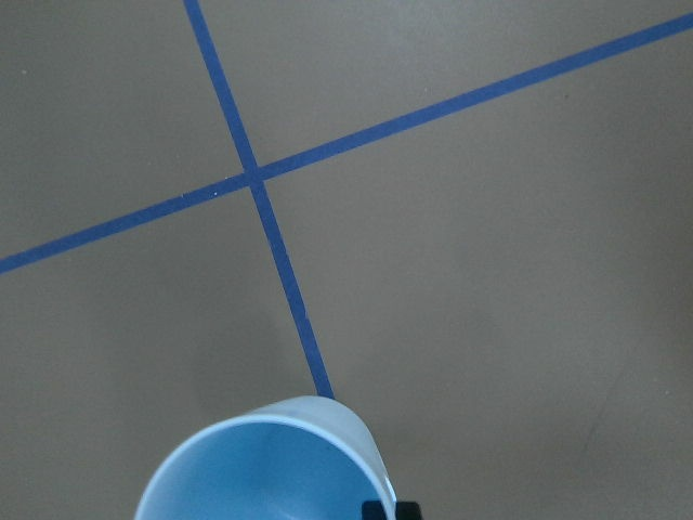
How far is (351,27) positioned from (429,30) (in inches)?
2.06

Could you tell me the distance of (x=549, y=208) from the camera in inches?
12.79

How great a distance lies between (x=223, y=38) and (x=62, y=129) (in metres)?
0.127

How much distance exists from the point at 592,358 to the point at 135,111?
1.128ft

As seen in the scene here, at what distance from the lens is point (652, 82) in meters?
0.325

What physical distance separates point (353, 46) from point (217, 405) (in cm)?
25.6

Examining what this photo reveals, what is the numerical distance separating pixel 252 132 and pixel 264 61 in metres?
0.049

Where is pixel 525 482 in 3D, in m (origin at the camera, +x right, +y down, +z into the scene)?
(0.114, 0.143, 0.319)

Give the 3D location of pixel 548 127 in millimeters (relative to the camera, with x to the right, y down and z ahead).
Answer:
(132, -86, 327)

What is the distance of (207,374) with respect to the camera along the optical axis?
0.331 m

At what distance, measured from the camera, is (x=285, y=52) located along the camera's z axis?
337 millimetres

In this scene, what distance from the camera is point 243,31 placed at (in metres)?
0.339

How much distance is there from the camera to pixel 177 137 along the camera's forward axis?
338mm

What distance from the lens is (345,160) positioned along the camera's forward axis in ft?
1.091

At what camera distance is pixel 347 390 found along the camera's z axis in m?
0.326

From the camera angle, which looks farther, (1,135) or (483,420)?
(1,135)

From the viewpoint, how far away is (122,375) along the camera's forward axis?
1.093 feet

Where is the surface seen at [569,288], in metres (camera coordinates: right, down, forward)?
(0.143, 0.020, 0.322)

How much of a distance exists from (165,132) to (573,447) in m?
0.338
